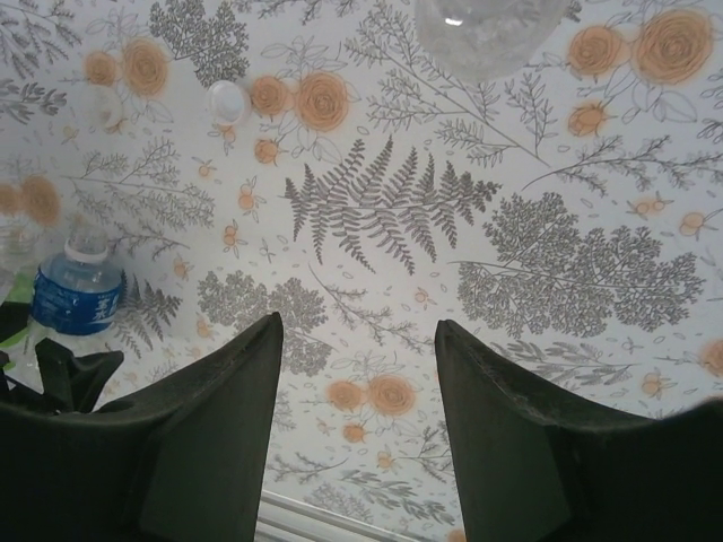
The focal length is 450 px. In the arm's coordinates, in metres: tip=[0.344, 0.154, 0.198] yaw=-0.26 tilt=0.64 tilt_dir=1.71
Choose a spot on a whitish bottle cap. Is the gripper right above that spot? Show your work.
Whitish bottle cap: at (228, 102)
Spot straight below the gripper: (433, 225)
Gap right in the image: about -0.152 m
Gap up in the image: about 0.085 m
Image right, in the arm's axes = (cos(yaw), sin(yaw)) = (cos(-0.26), sin(-0.26)) = (0.966, -0.257)
Image up, in the arm's axes = (-sin(yaw), cos(yaw)) = (0.257, 0.966)
Move = gap right * image right + gap up * image up = -0.152 * (0.966, -0.257) + 0.085 * (0.257, 0.966) = (-0.125, 0.121) m
Goal = tip + move = (0.344, 0.154) + (-0.125, 0.121) = (0.219, 0.275) m
Length of the move = sqrt((-0.125)^2 + 0.121^2) = 0.174 m
Lined up (within 0.02 m)? 0.174 >= 0.02, so no
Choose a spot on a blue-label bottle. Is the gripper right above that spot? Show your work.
Blue-label bottle: at (78, 288)
Spot straight below the gripper: (433, 225)
Gap right in the image: about -0.279 m
Gap up in the image: about -0.059 m
Image right, in the arm's axes = (cos(yaw), sin(yaw)) = (cos(-0.26), sin(-0.26)) = (0.966, -0.257)
Image up, in the arm's axes = (-sin(yaw), cos(yaw)) = (0.257, 0.966)
Move = gap right * image right + gap up * image up = -0.279 * (0.966, -0.257) + (-0.059) * (0.257, 0.966) = (-0.285, 0.015) m
Goal = tip + move = (0.344, 0.154) + (-0.285, 0.015) = (0.059, 0.169) m
Length of the move = sqrt((-0.285)^2 + 0.015^2) = 0.285 m
Lined up (within 0.02 m)? 0.285 >= 0.02, so no
